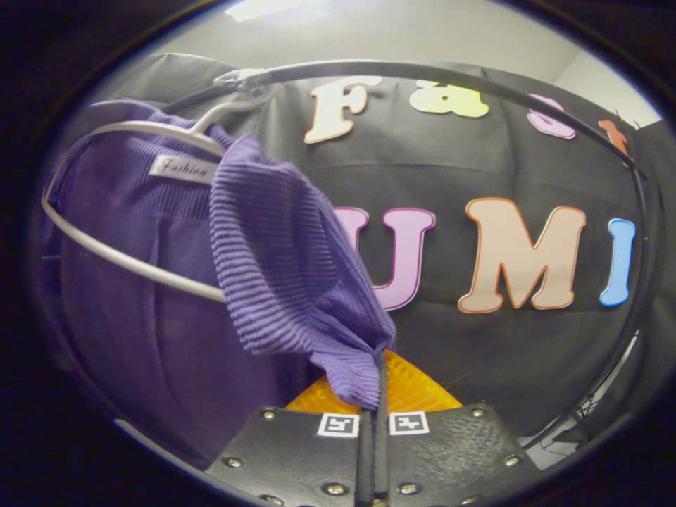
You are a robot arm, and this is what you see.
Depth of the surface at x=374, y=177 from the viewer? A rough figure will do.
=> approximately 0.55 metres
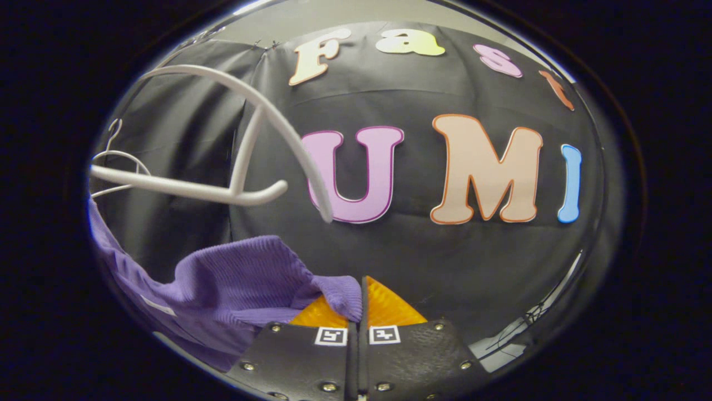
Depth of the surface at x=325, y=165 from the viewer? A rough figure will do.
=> approximately 0.49 metres
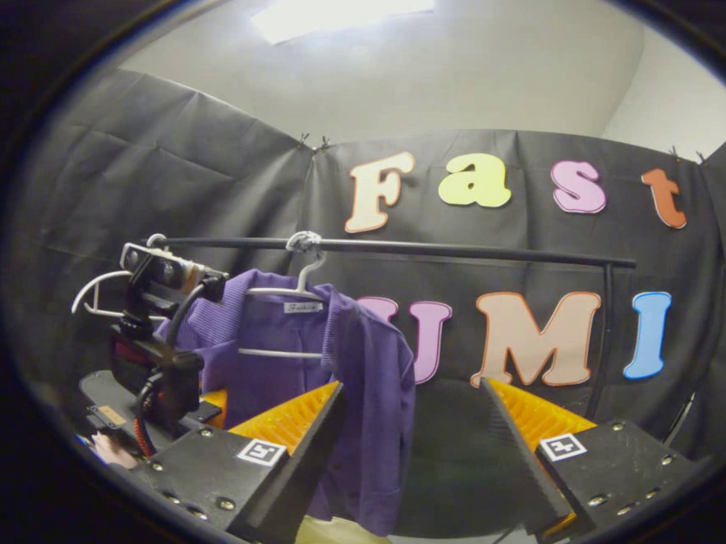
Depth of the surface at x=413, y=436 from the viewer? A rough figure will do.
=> approximately 0.65 metres
